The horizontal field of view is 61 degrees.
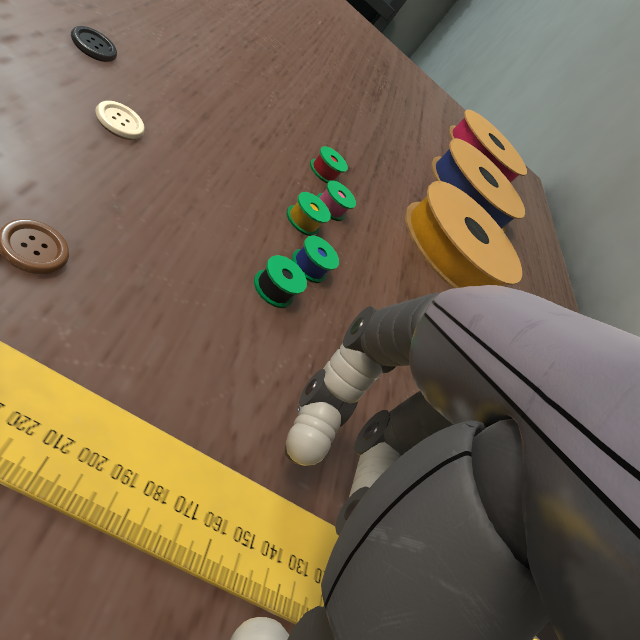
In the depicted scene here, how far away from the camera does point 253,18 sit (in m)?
0.411

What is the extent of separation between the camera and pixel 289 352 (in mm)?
225

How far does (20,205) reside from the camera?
0.186m

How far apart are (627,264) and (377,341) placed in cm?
42.8

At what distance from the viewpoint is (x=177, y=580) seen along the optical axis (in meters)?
0.147

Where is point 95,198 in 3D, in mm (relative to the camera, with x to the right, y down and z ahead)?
(-86, -46, 208)

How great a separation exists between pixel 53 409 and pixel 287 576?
84mm

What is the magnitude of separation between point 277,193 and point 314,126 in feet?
0.332

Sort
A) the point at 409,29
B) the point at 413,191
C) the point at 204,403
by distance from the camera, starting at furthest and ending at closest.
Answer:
the point at 409,29 → the point at 413,191 → the point at 204,403

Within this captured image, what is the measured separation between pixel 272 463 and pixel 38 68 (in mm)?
192

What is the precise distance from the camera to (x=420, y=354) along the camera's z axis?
11.2 centimetres

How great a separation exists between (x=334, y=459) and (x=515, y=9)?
151.6 centimetres

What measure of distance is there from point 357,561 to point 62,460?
0.098 metres

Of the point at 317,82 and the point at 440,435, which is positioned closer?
the point at 440,435

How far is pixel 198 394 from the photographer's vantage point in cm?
18.6

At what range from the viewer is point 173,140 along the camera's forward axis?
0.260 meters

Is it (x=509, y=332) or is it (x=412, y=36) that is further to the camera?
(x=412, y=36)

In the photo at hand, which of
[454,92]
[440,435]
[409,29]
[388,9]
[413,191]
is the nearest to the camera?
[440,435]

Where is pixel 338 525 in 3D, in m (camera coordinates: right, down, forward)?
(0.005, 0.054, 0.144)

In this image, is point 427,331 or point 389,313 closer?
point 427,331

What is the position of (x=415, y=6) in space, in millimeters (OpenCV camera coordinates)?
(410, -1345, 2341)

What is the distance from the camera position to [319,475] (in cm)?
19.8

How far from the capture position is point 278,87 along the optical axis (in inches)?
14.46
